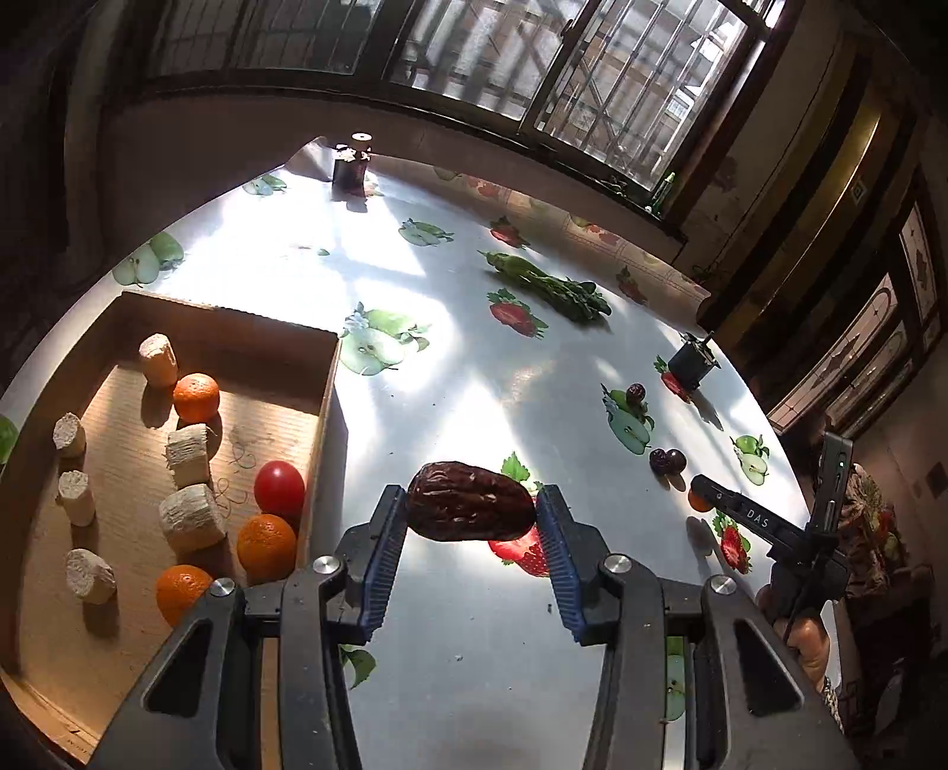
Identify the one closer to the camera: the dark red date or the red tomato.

the dark red date

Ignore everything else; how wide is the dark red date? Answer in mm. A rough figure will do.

24 mm

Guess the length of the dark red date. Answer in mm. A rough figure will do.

40 mm

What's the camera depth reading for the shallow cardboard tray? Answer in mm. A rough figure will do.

215 mm

